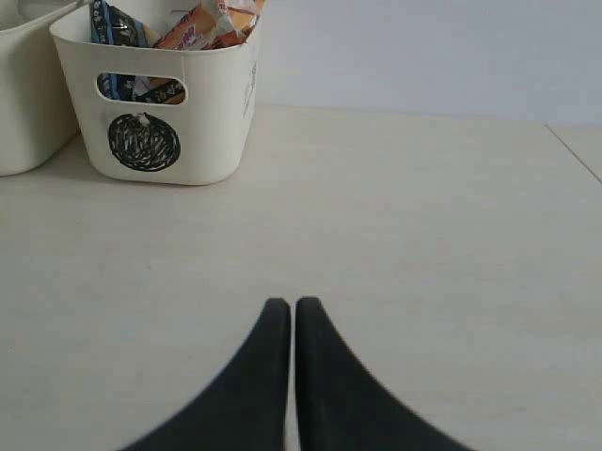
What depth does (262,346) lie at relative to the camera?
0.090 m

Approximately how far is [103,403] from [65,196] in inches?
9.41

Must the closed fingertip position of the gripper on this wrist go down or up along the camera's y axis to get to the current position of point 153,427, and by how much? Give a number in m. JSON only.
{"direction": "down", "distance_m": 0.096}

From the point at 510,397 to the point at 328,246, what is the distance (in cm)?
18.1

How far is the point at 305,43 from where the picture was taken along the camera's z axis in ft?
2.040

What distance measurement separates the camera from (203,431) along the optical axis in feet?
0.205

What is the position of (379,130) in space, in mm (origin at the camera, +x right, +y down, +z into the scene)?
(107, -103, 623)

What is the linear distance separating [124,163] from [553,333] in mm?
403

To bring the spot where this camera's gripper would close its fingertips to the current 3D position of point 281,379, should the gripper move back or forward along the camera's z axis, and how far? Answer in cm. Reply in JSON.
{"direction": "back", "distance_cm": 4.0}

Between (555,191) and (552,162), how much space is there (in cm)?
7.4

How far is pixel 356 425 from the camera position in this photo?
65mm

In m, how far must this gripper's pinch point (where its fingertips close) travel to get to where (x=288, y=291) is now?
0.249

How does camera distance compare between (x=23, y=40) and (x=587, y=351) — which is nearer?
(x=587, y=351)

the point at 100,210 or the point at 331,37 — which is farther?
the point at 331,37

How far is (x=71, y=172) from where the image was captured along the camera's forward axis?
1.602 feet

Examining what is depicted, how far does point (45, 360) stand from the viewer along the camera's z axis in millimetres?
303

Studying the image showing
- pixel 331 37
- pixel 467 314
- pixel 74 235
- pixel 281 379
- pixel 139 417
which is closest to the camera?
pixel 281 379

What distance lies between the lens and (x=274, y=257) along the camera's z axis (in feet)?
1.307

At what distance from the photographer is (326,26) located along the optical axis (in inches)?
23.97

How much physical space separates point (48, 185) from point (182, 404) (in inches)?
11.49

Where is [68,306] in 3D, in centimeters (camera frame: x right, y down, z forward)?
(-16.9, 7.3, 34.1)

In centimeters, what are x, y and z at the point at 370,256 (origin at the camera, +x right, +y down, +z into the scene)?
(6.2, 4.4, 40.9)

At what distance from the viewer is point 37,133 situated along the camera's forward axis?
0.462 meters

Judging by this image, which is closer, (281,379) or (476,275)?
(281,379)

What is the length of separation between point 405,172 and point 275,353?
0.469 metres

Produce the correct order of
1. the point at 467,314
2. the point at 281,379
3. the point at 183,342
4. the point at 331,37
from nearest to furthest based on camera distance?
the point at 281,379
the point at 183,342
the point at 467,314
the point at 331,37

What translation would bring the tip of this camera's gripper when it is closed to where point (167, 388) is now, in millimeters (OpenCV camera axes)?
(-82, 82, 172)
